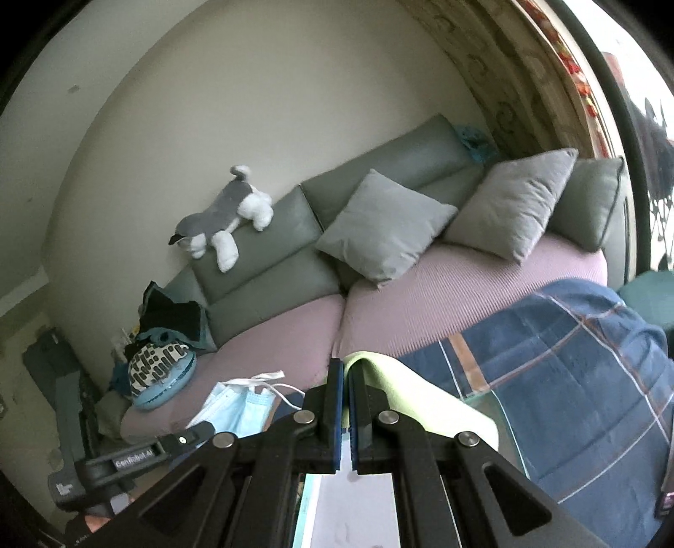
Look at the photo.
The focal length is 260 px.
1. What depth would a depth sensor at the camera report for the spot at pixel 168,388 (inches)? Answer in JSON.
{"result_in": 36.0}
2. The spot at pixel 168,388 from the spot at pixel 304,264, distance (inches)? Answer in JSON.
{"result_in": 33.2}
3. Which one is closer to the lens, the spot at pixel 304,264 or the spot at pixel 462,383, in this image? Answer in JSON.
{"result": "spot at pixel 462,383"}
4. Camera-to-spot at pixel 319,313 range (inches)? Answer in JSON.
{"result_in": 37.1}
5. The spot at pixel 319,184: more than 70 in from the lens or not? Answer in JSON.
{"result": false}
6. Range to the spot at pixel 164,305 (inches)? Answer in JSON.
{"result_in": 50.6}
